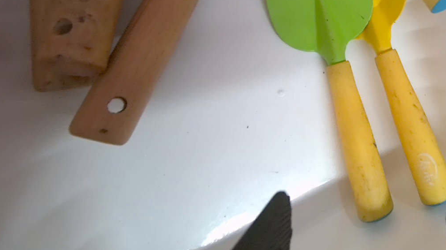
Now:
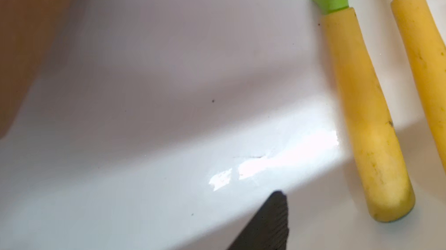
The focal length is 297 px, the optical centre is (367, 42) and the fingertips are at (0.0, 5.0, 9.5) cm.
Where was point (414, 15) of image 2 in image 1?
[391, 66]
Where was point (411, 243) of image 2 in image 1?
[390, 240]
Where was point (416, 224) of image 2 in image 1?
[394, 226]
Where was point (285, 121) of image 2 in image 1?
[297, 144]
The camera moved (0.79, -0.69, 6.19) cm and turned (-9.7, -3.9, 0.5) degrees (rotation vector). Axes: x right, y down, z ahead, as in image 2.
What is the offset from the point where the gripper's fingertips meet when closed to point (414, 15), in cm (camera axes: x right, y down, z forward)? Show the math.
In image 1: (391, 66)
Lens distortion: small
Without the rotation = (391, 66) rotated by (9.7, 3.9, -0.5) degrees = (412, 15)
Shift in x = 412 − 414 = -2 px, too small to triangulate
Depth ≈ 13.9 cm
Right of the camera = (x − centre x) × depth ÷ focal length = (414 − 367) × 13.9 ÷ 297 = 2.2 cm
Down from the camera = (y − centre y) × depth ÷ focal length = (15 − 42) × 13.9 ÷ 297 = -1.3 cm
From the fingertips = (right, down, depth) − fingertips = (2.2, -1.3, 13.9) − (0.0, 5.0, 9.5) = (2.2, -6.3, 4.4) cm
Between the fingers? no
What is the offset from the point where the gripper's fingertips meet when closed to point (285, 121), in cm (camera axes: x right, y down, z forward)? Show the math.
In image 1: (297, 144)
Lens distortion: small
Without the rotation = (297, 144) rotated by (9.7, 3.9, -0.5) degrees = (321, 90)
Shift in x = 321 − 285 = 36 px
Pixels from centre = 321 − 367 = -46 px
Depth = (focal length × move right − pixels from centre × move ahead) ÷ shift = (297 × 0.79 − (-46) × 6.19) ÷ 36 = (234.63 − (-284.74)) ÷ 36 = 519.37 ÷ 36 = 14.4 cm
Right of the camera ≈ -4.0 cm
Down from the camera ≈ 3.6 cm
From the fingertips = (right, down, depth) − fingertips = (-4.0, 3.6, 14.4) − (0.0, 5.0, 9.5) = (-4.0, -1.4, 4.9) cm
Between the fingers? no
